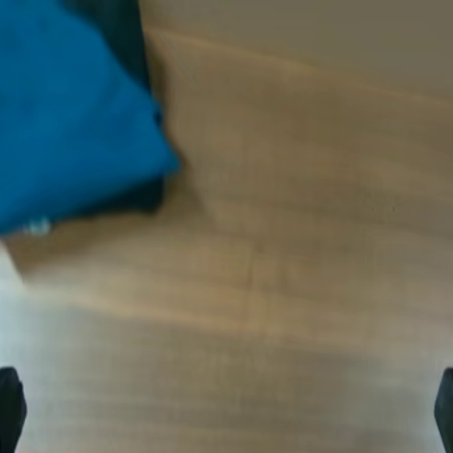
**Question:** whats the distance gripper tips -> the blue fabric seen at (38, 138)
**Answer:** I estimate 305 millimetres.

